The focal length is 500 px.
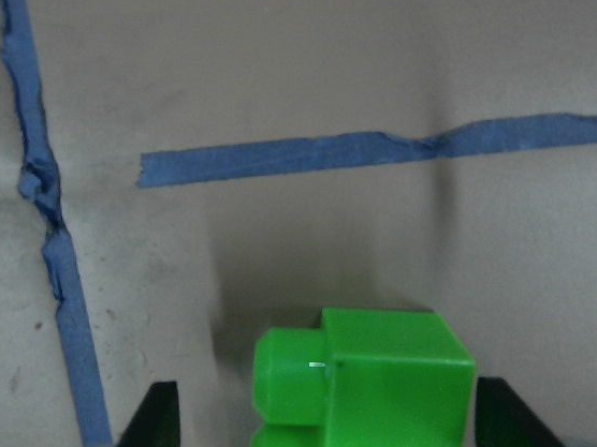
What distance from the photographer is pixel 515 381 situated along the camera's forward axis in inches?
6.75

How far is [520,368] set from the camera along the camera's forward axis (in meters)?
0.170

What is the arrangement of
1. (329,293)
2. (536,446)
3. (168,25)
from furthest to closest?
(329,293), (168,25), (536,446)

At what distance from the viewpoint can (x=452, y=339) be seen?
14.4 centimetres

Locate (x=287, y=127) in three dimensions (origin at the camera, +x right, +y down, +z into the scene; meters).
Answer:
(-0.003, -0.029, 0.147)

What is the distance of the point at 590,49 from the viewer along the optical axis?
5.73 inches

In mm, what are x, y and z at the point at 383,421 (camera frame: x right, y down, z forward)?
(22, 52, 133)

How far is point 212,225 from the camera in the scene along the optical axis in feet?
0.502

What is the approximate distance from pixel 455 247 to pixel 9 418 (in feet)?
0.518

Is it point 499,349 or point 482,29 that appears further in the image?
point 499,349

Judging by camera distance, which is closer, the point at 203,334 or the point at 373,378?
the point at 373,378

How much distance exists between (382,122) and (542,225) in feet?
0.200

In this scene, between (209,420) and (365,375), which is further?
(209,420)

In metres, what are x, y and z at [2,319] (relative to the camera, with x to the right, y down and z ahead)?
(-0.094, 0.031, 0.157)

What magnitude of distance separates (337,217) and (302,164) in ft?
0.065

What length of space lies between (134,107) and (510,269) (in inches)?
4.97

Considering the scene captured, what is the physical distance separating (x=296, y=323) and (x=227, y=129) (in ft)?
0.215

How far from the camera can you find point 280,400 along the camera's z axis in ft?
0.450

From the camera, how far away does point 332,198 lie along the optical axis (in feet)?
0.501

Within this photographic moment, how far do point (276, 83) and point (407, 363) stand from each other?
85 mm

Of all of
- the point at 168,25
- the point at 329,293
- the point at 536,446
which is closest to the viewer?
the point at 536,446

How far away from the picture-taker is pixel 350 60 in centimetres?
14.3

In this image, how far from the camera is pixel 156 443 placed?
122 mm
